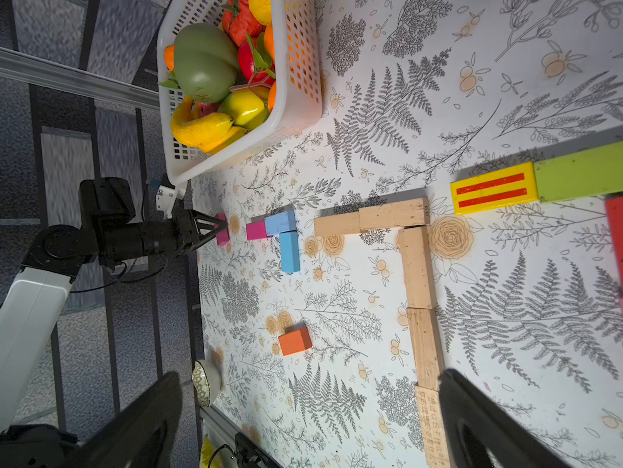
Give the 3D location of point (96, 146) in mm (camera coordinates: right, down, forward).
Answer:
(-504, -192, 606)

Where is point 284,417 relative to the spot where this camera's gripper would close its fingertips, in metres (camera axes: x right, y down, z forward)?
(-0.046, 0.247, 0.360)

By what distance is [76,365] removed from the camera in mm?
554

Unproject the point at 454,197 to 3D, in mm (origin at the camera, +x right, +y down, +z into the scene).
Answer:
(129, -30, 238)

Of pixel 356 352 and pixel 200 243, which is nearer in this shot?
pixel 356 352

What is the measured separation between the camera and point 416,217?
0.863 ft

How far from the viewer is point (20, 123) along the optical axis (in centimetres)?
52.0

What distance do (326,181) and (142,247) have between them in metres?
0.332

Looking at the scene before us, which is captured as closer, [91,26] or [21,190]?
[91,26]

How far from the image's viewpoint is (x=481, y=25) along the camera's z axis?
229mm

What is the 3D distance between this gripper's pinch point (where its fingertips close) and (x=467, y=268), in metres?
0.212

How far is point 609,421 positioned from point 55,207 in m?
0.856

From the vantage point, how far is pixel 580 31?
189 millimetres

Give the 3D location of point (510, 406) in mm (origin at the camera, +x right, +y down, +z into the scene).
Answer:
(173, 140, 228)

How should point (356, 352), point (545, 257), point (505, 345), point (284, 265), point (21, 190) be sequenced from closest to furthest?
point (545, 257) → point (505, 345) → point (356, 352) → point (284, 265) → point (21, 190)

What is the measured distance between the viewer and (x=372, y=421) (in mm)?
328

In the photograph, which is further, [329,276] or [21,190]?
[21,190]

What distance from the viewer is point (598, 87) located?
185mm

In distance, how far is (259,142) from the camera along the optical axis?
0.295 m

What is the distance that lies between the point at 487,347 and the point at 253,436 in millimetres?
500

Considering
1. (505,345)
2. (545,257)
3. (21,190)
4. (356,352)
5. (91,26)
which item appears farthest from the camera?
(21,190)

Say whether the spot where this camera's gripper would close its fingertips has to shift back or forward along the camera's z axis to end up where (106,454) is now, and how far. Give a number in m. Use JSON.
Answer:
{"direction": "back", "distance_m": 0.033}

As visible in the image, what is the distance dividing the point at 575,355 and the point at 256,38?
466 mm

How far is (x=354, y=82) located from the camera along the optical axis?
0.320m

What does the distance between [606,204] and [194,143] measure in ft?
1.509

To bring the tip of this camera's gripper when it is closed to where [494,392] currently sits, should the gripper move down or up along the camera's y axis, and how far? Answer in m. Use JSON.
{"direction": "down", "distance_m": 0.082}

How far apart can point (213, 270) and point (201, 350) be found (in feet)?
0.884
